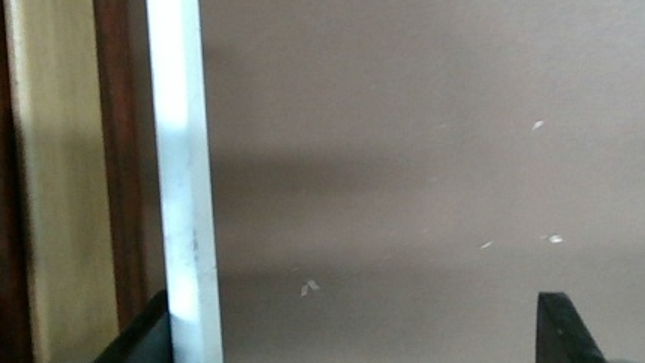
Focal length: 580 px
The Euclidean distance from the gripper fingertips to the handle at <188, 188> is 2.7 in.
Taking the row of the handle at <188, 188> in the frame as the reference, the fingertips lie below it.
